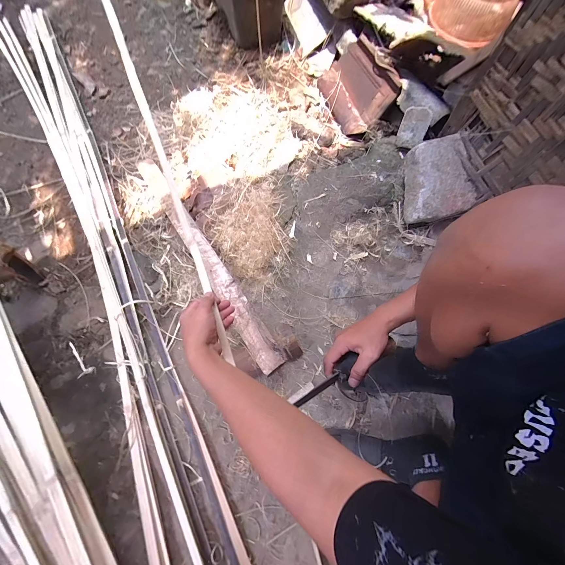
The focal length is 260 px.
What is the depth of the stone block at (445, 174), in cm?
69.0
